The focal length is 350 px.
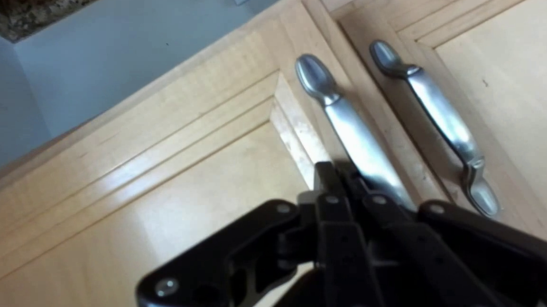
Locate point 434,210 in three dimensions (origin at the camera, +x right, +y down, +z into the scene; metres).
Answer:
(0.056, 0.020, 0.120)

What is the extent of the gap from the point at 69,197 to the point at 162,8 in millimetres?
511

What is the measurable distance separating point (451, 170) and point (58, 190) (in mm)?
231

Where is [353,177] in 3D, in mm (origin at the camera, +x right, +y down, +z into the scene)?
(35, 11, 153)

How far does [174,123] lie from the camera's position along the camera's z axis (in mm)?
206

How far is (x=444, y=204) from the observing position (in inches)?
4.78

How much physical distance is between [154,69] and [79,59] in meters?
0.14

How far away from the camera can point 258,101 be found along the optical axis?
0.20 m

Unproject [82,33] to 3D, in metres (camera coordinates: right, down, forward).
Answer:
(-0.345, -0.217, 0.633)

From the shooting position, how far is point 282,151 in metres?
0.21

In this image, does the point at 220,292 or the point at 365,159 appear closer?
the point at 220,292

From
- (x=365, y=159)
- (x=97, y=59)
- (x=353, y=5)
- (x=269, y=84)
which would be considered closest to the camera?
(x=365, y=159)

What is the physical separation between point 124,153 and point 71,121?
475 mm

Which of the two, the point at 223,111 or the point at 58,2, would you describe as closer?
the point at 223,111

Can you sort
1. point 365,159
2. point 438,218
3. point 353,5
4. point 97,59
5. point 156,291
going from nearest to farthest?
1. point 156,291
2. point 438,218
3. point 365,159
4. point 353,5
5. point 97,59

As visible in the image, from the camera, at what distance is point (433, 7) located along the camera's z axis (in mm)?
224

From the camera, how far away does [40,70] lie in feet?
2.05

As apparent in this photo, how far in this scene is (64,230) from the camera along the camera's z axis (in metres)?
0.22

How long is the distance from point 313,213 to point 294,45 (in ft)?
0.33

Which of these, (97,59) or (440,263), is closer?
(440,263)

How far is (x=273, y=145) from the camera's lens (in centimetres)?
21.5

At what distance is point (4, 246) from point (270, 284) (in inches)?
7.83

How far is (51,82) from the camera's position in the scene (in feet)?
2.03
